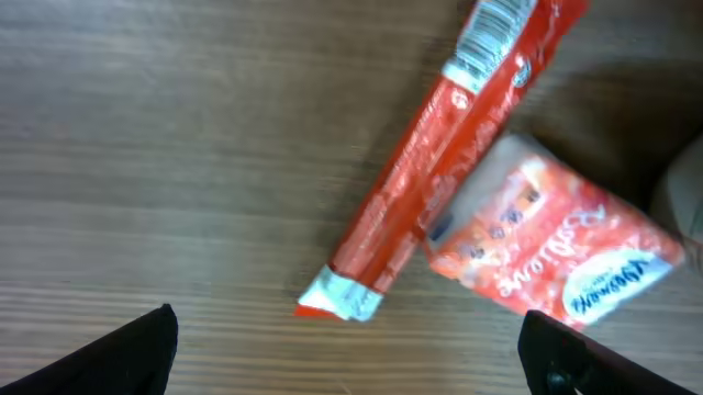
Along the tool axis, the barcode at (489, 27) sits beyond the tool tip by 1.8 inches.
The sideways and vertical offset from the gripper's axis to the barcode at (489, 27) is 1.7 inches to the right and 2.9 inches up.
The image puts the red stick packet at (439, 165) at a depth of 4.8 inches.
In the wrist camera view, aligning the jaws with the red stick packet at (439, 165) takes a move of 1.2 inches to the right and 1.2 inches up.
